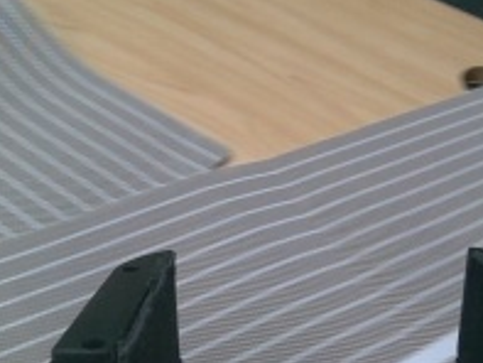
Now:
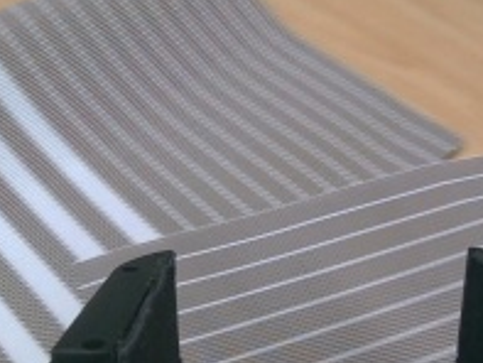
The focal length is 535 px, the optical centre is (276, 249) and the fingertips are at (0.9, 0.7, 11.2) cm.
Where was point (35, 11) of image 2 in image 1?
out of view
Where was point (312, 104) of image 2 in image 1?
[103, 129]
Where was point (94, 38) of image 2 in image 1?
out of view
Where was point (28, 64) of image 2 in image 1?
out of view
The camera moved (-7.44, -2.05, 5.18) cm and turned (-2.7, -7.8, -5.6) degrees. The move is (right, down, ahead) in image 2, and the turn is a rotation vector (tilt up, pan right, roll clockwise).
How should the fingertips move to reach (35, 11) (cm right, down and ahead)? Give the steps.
In image 1: out of view, so can't triangulate
Estimated depth ≈ 28.1 cm
Right of the camera ≈ -12.8 cm
Down from the camera ≈ -12.7 cm
From the fingertips = (right, down, depth) − fingertips = (-12.8, -12.7, 28.1) − (0.9, 0.7, 11.2) = (-13.7, -13.4, 16.9) cm
Would closing now pinch that exact spot? no
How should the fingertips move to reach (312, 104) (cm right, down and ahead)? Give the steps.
In image 1: (103, 129)
Lens distortion: small
With the camera's turn undone = (103, 129) rotated by (2.7, 7.8, 5.6) degrees = (192, 94)
Shift in x = 192 − 312 = -120 px
Pixels from centre = 192 − 276 = -84 px
Depth = (focal length × move right − pixels from centre × move ahead) / shift = (535 × (-7.44) − (-84) × 5.18) / (-120) = (-3980.4 − (-435.12)) / (-120) = -3545.28 / (-120) = 29.5 cm
Right of the camera = (x − centre x) × depth / focal length = (312 − 276) × 29.5 / 535 = 2.0 cm
Down from the camera = (y − centre y) × depth / focal length = (104 − 249) × 29.5 / 535 = -8.0 cm
From the fingertips = (right, down, depth) − fingertips = (2.0, -8.0, 29.5) − (0.9, 0.7, 11.2) = (1.1, -8.7, 18.3) cm
Would closing now pinch that exact spot? no
